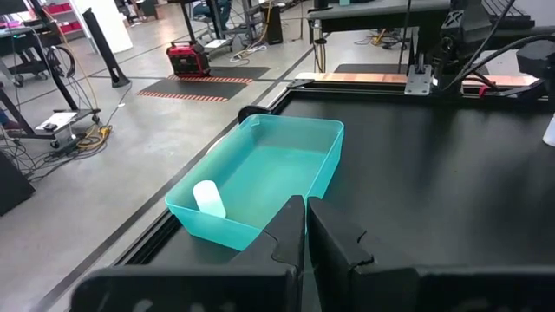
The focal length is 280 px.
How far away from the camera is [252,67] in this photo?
139.55 inches

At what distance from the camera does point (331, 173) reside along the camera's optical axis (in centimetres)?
45.2

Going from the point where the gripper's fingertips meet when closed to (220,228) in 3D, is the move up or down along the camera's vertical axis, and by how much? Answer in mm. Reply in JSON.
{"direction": "down", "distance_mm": 68}

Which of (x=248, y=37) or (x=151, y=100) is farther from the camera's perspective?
(x=248, y=37)

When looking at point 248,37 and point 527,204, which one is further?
point 248,37

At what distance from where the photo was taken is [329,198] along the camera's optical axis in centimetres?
42.2

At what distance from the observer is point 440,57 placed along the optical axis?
561 millimetres

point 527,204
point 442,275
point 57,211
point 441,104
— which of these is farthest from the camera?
point 57,211

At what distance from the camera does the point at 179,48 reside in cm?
343.6

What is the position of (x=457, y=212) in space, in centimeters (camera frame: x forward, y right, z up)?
(36.7, 23.4, -7.1)

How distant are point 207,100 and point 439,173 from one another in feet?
9.088

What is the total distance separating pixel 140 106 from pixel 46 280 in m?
2.079

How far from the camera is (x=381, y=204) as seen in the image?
398mm

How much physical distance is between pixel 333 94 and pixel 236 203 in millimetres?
394

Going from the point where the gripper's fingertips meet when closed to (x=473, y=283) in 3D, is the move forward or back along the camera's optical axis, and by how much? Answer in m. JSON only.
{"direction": "back", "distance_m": 0.074}

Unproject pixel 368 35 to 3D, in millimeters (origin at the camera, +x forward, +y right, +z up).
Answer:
(3945, 1245, 1733)

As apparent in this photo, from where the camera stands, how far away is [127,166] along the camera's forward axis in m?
2.130

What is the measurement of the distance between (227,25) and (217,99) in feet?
6.813

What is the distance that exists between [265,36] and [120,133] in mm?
2564

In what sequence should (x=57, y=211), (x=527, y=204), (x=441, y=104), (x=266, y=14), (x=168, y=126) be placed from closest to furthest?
(x=527, y=204), (x=441, y=104), (x=57, y=211), (x=168, y=126), (x=266, y=14)

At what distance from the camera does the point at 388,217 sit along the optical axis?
37.7 cm

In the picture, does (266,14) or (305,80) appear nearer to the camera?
(305,80)

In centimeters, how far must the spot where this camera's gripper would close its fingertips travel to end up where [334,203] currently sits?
31.5

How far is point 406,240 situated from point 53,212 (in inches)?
87.18

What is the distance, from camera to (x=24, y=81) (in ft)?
13.223

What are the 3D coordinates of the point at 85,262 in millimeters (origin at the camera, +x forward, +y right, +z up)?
(1446, -1013, -540)

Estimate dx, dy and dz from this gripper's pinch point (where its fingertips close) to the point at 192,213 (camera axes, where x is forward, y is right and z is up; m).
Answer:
(0.245, -0.121, -0.051)
